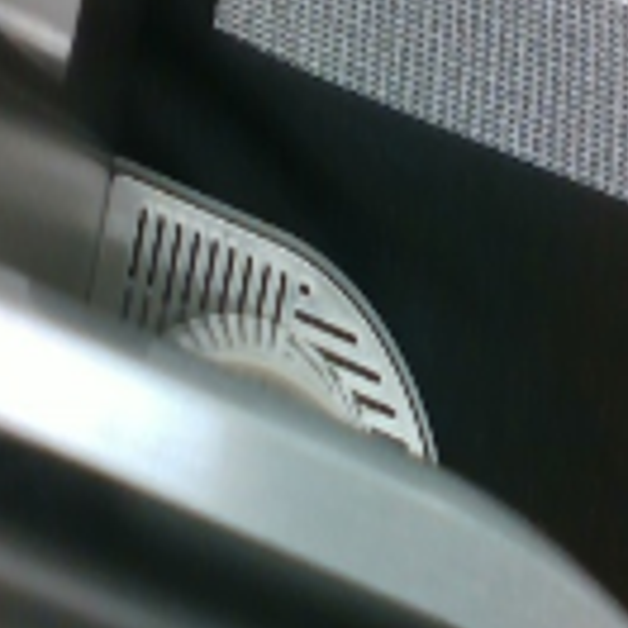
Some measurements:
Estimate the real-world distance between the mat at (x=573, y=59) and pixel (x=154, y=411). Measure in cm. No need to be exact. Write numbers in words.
Thirty-two centimetres

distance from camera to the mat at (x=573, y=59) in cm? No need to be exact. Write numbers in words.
Thirty-nine centimetres

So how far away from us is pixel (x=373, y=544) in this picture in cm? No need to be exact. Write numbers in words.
Ten centimetres

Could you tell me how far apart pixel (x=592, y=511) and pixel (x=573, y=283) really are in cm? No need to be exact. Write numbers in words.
Five centimetres

